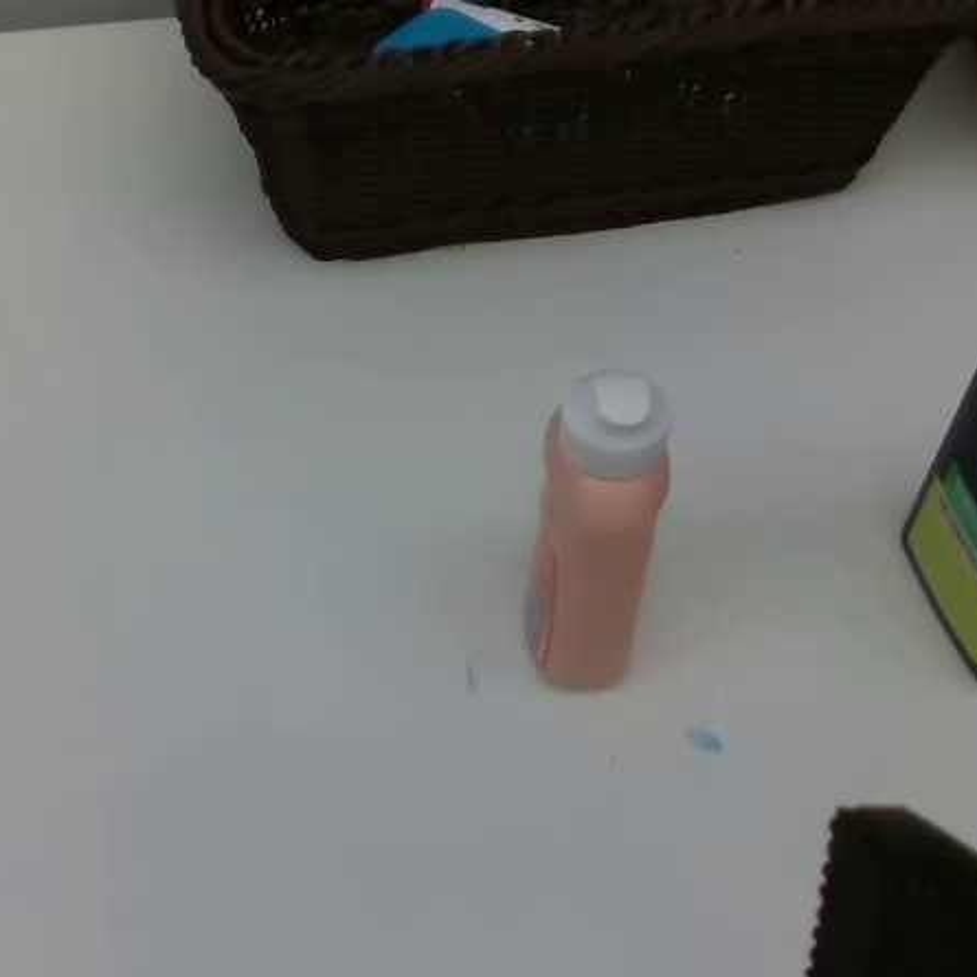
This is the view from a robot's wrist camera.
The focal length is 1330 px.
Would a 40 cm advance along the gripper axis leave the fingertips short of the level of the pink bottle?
No.
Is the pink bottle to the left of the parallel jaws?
No.
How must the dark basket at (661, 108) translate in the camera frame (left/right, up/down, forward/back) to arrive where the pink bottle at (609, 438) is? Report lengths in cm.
Left 4.9 cm, down 13.3 cm, back 15.5 cm.
